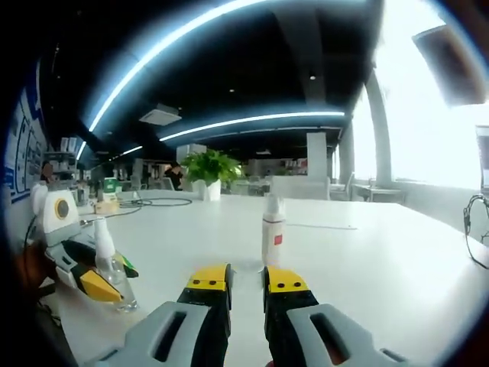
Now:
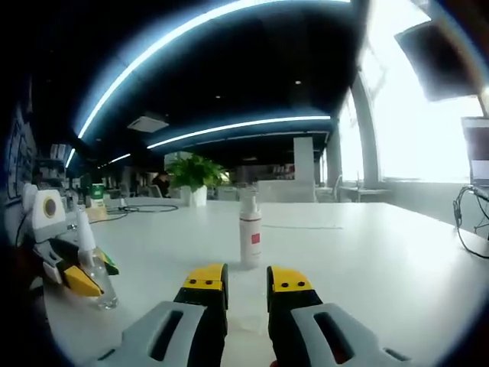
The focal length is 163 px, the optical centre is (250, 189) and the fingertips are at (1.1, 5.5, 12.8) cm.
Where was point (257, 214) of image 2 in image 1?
[281, 215]
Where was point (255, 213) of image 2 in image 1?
[279, 215]
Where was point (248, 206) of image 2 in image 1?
[272, 207]
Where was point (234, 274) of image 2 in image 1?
[252, 273]
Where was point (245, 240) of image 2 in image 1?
[268, 241]
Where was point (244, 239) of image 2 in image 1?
[267, 240]
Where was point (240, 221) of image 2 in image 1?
[263, 222]
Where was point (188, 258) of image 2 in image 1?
[206, 257]
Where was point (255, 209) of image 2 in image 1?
[279, 210]
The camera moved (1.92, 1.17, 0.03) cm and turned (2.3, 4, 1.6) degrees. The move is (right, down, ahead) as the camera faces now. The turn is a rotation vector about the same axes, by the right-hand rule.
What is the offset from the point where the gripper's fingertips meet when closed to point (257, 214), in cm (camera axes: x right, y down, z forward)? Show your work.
Match in image 1: (281, 215)
Lens distortion: small
Corrected for the turn = (281, 215) rotated by (-2.3, -4, -1.6) degrees = (270, 221)
Shift in x = 270 - 257 = 13 px
Pixels from centre = 270 - 250 = 20 px
Depth = (focal length · move right - pixels from centre · move ahead) / shift = (163 · 1.92 - 20 · 0.03) / 13 = (312.96 - 0.6) / 13 = 312.36 / 13 = 24.0 cm
Right of the camera = (x - centre x) · depth / focal length = (257 - 250) · 24.0 / 163 = 1.0 cm
Down from the camera = (y - centre y) · depth / focal length = (214 - 189) · 24.0 / 163 = 3.7 cm
Offset = (right, down, depth) - fingertips = (1.0, 3.7, 24.0) - (1.1, 5.5, 12.8) = (-0.1, -1.8, 11.2) cm
If I closed now, would that point be between the fingertips? no
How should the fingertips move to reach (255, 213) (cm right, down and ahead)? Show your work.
Match in image 1: (279, 215)
Lens distortion: small
Corrected for the turn = (279, 215) rotated by (-2.3, -4, -1.6) degrees = (268, 221)
Shift in x = 268 - 255 = 13 px
Pixels from centre = 268 - 250 = 18 px
Depth = (focal length · move right - pixels from centre · move ahead) / shift = (163 · 1.92 - 18 · 0.03) / 13 = (312.96 - 0.54) / 13 = 312.42 / 13 = 24.0 cm
Right of the camera = (x - centre x) · depth / focal length = (255 - 250) · 24.0 / 163 = 0.7 cm
Down from the camera = (y - centre y) · depth / focal length = (213 - 189) · 24.0 / 163 = 3.5 cm
Offset = (right, down, depth) - fingertips = (0.7, 3.5, 24.0) - (1.1, 5.5, 12.8) = (-0.4, -2.0, 11.2) cm
If I closed now, would that point be between the fingertips? no
